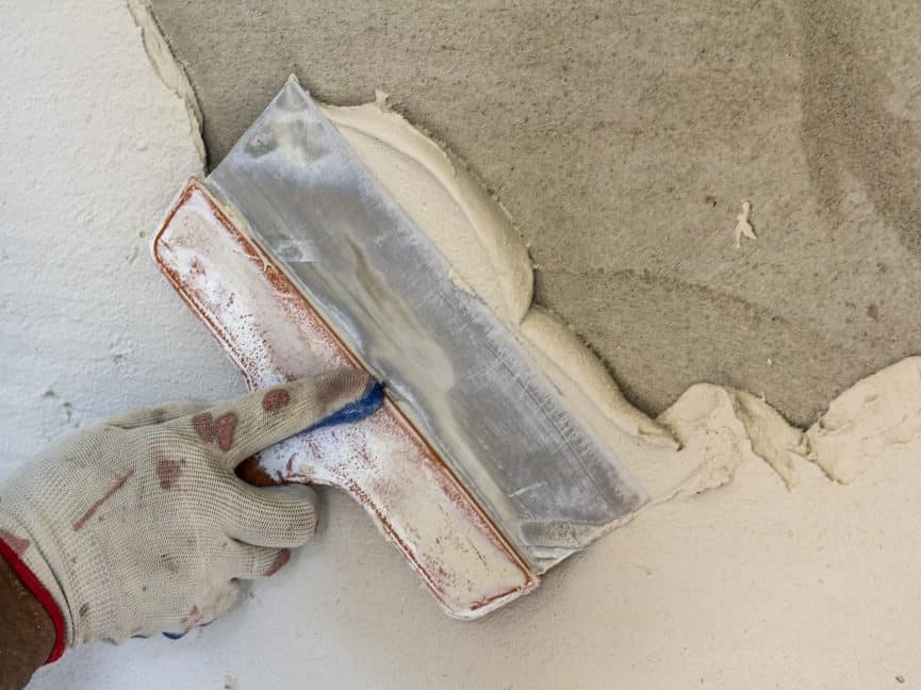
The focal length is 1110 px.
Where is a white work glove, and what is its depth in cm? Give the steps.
Pixel: (161, 510)
Edge pixels: (19, 576), (379, 403)
Size in pixels = √((379 − 19)² + (576 − 403)²) = 399 px
True size ≈ 20.5 cm
Depth = focal length × true size ÷ size in pixels = 1110 × 20.5 ÷ 399 = 57.0 cm
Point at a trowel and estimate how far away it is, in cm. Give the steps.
Pixel: (414, 334)
Edge pixels: (223, 161), (558, 561)
Size in pixels = √((558 − 223)² + (561 − 161)²) = 522 px
True size ≈ 26.7 cm
Depth = focal length × true size ÷ size in pixels = 1110 × 26.7 ÷ 522 = 56.8 cm
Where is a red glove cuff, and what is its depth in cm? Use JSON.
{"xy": [23, 578], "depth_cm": 54.0}
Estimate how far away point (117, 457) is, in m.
0.567
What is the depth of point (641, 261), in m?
0.527
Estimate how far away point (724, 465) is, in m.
0.521
